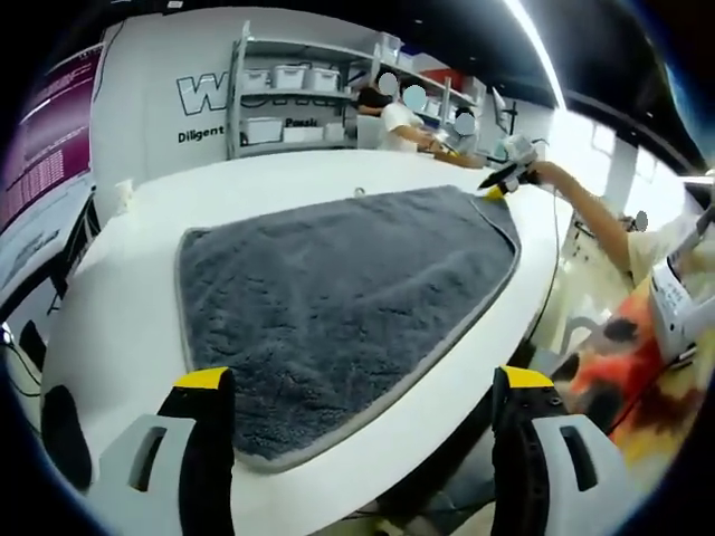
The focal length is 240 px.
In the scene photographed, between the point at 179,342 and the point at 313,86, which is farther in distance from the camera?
the point at 313,86

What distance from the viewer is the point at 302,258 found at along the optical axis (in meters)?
0.265

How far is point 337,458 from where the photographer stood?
0.106m

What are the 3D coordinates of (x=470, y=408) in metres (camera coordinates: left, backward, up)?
(-0.078, -0.136, -0.101)

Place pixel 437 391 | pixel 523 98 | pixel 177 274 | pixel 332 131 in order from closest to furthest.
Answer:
pixel 437 391 → pixel 177 274 → pixel 332 131 → pixel 523 98

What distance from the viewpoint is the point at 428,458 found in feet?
0.372

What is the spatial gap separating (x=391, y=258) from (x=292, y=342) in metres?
0.159

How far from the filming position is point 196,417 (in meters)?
0.064

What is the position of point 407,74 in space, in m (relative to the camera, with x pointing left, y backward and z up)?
(-0.577, -2.258, 2.503)

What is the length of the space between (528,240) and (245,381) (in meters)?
0.532

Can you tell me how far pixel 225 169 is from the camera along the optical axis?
723 mm

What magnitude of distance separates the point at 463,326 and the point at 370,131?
1949mm

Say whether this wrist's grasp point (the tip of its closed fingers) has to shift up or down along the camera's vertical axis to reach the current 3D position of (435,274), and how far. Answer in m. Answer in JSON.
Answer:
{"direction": "up", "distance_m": 0.044}

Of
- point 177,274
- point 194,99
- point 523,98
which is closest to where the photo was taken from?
point 177,274

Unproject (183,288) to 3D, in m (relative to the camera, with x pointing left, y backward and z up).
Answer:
(0.189, -0.198, -0.021)

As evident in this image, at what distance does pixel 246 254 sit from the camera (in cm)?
26.0

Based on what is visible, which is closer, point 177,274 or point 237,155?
point 177,274

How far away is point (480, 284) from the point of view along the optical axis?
25.7 centimetres

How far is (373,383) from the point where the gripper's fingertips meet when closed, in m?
0.039

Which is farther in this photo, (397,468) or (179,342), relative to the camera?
(179,342)

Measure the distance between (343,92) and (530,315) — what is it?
305.1cm

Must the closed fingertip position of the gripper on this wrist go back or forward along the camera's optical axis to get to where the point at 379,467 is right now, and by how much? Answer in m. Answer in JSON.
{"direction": "back", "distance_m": 0.022}

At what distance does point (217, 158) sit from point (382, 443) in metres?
2.837

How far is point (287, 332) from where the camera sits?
176 mm

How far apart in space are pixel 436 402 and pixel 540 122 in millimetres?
6385

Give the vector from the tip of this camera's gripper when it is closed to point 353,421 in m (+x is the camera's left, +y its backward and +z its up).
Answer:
(0.003, -0.001, -0.045)

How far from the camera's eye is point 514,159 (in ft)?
1.392
